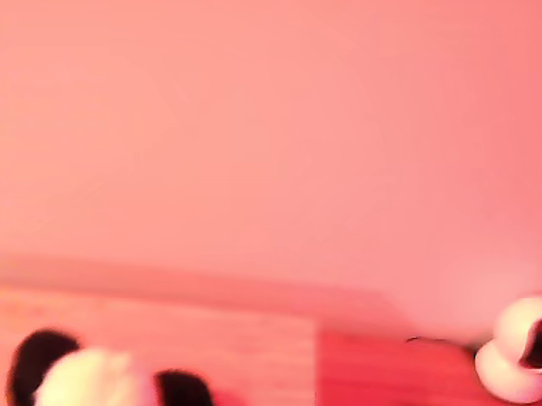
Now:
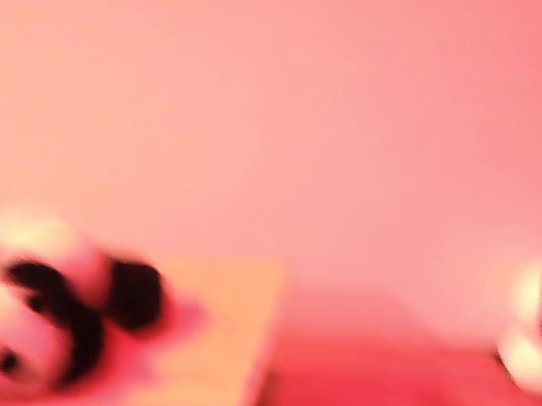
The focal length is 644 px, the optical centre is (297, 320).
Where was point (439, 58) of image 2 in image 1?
[471, 104]
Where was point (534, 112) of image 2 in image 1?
out of view
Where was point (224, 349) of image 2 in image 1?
out of view
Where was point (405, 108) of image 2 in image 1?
[426, 145]
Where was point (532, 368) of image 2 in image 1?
[505, 381]
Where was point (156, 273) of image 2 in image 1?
[205, 392]
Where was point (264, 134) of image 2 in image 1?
[273, 155]
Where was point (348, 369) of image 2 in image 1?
[338, 372]
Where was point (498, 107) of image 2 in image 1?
[520, 152]
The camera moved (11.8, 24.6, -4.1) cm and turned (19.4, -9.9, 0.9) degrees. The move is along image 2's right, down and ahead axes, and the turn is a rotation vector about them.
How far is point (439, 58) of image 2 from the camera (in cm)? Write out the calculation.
Match in image 1: (471, 104)
Lens distortion: small
With the camera's turn undone = (471, 104) rotated by (-19.4, 9.9, -0.9) degrees = (583, 321)
Shift in y = 321 − 58 = 263 px
Pixels from centre = 321 − 320 = 1 px
Depth = (focal length × move down − pixels from centre × move ahead) / shift = (644 × 24.6 − 1 × (-4.1)) / 263 = (15842.4 − (-4.1)) / 263 = 15846.5 / 263 = 60.3 cm
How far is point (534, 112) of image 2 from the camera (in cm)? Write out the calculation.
Match in image 1: out of view, so can't triangulate
Estimated depth ≈ 61.9 cm
